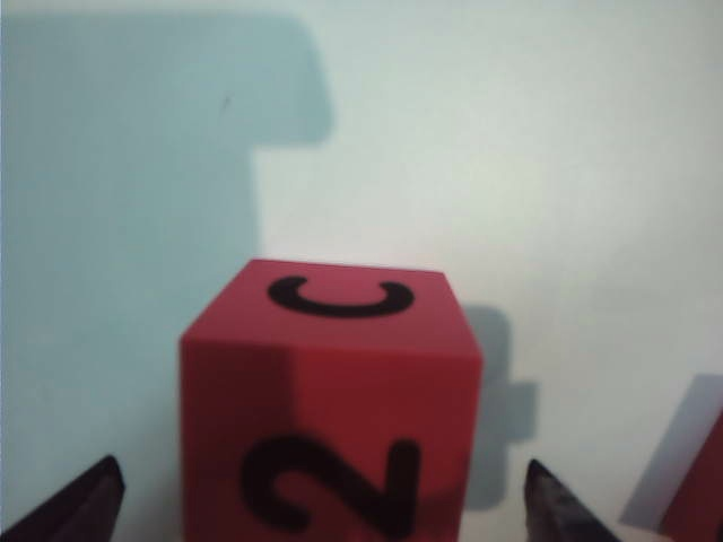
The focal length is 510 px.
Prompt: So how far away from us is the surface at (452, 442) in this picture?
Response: ~9.0 cm

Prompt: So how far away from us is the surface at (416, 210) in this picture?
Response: ~13.1 cm

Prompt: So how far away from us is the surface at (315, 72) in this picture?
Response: ~12.3 cm

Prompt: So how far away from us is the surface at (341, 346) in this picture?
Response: ~8.7 cm

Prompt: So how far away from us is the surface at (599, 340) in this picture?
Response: ~13.9 cm

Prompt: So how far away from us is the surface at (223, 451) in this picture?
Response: ~9.1 cm

